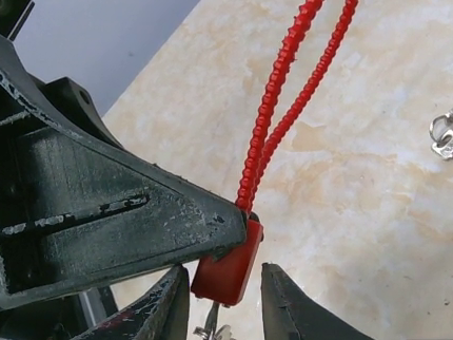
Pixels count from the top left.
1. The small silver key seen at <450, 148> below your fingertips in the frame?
Nope
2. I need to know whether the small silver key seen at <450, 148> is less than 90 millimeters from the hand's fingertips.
Nope
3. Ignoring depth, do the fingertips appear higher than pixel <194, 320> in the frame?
Yep
